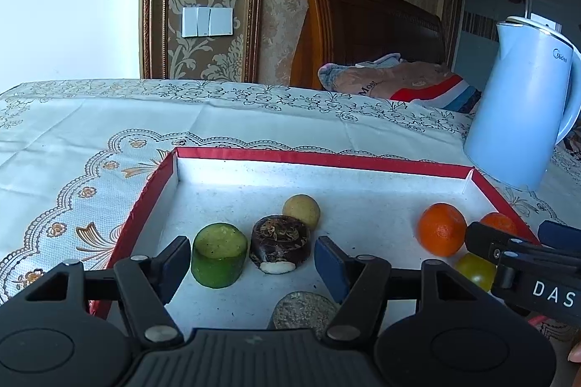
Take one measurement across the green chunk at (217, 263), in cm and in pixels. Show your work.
Actual size ≈ 4.1 cm
Edge pixels: (215, 288), (222, 223)
Size in the image = √((222 − 215)² + (288 − 223)²) = 65 px
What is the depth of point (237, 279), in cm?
19.0
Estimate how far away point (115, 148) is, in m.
0.328
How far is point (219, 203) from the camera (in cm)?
25.5
